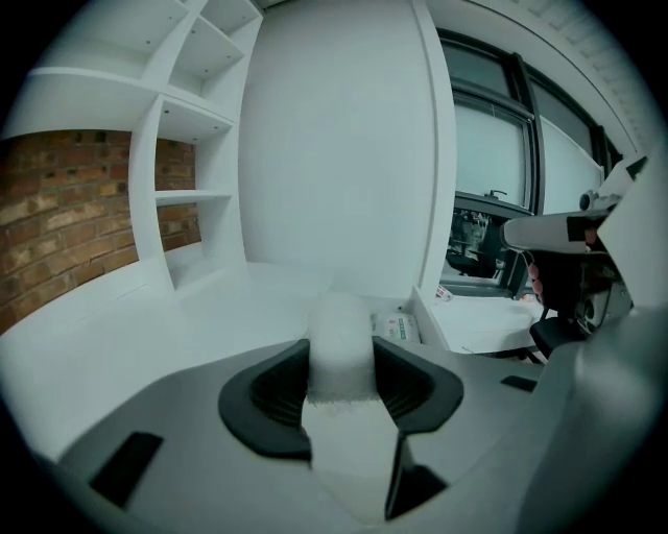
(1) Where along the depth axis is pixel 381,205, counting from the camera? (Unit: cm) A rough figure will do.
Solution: approximately 67 cm
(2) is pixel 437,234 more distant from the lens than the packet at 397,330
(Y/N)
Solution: Y
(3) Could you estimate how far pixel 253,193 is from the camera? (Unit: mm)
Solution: approximately 756 mm
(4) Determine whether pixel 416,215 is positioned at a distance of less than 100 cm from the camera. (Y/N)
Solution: Y
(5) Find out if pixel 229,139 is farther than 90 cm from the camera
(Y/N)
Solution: N
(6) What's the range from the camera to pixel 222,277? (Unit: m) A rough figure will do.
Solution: approximately 0.41 m
